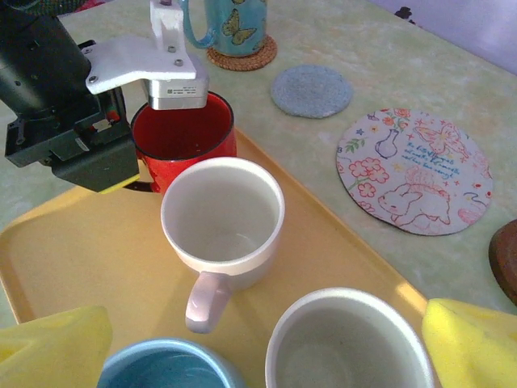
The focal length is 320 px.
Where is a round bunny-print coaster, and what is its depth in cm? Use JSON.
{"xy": [412, 169], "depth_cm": 35.4}
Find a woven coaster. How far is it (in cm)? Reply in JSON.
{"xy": [255, 61], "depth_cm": 45.7}
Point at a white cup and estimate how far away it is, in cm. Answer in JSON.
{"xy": [223, 206], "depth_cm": 26.5}
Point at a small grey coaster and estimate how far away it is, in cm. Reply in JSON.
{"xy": [305, 90], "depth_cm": 42.1}
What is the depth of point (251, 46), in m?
0.45
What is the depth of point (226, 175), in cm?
23.7
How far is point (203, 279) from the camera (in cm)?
19.4
